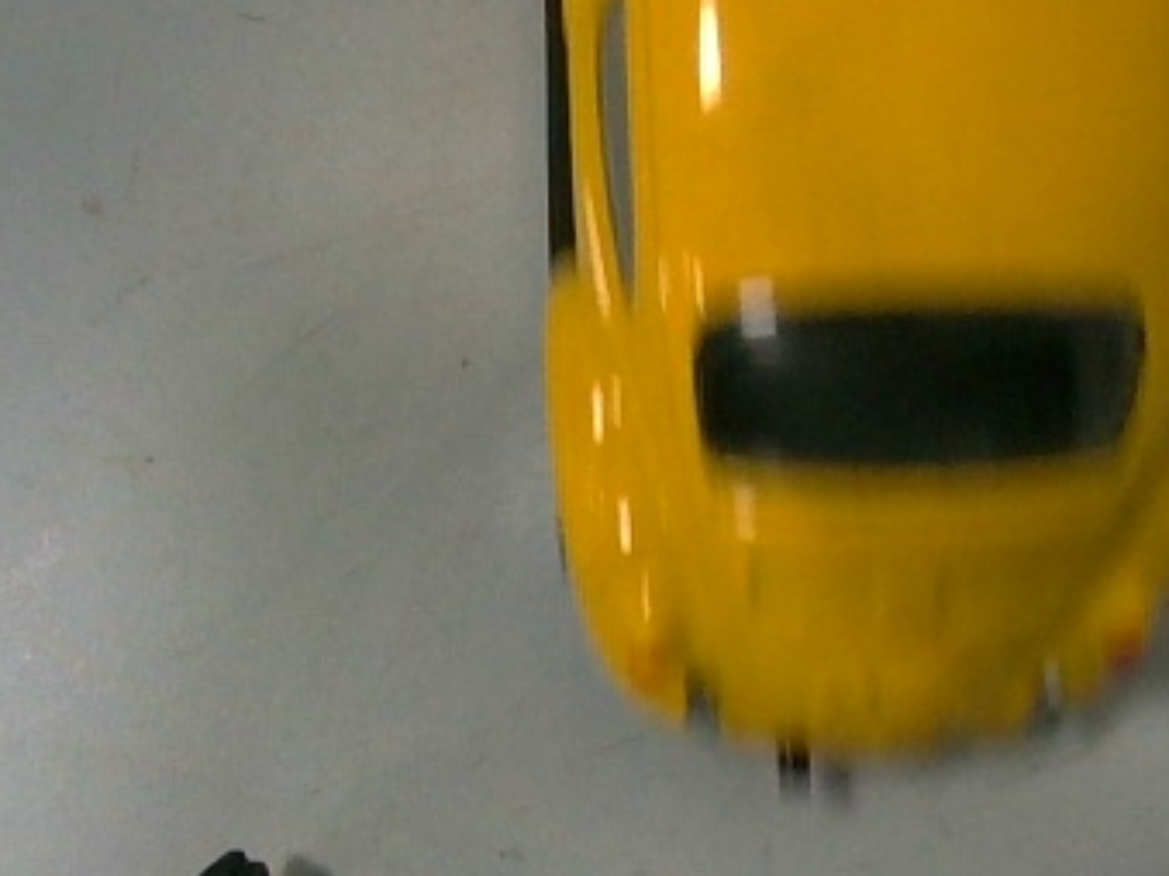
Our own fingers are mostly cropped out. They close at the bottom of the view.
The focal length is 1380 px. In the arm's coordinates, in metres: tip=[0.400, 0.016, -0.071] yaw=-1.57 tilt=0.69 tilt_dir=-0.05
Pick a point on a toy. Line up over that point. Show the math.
Toy: at (884, 363)
Spot straight below the gripper: (759, 865)
Offset right in the image ≈ 0.003 m
Offset up in the image ≈ 0.030 m
Image right, in the arm's axes = (cos(yaw), sin(yaw)) = (cos(-1.57), sin(-1.57)) = (0.001, -1.000)
Image up, in the arm's axes = (-sin(yaw), cos(yaw)) = (1.000, 0.001)
Move = offset right * image right + offset up * image up = 0.003 * (0.001, -1.000) + 0.030 * (1.000, 0.001) = (0.030, -0.003) m
New position = tip + move = (0.400, 0.016) + (0.030, -0.003) = (0.430, 0.013) m
Length of the move = sqrt(0.030^2 + (-0.003)^2) = 0.030 m
Already lined up (within 0.02 m)? 0.030 >= 0.02, so no
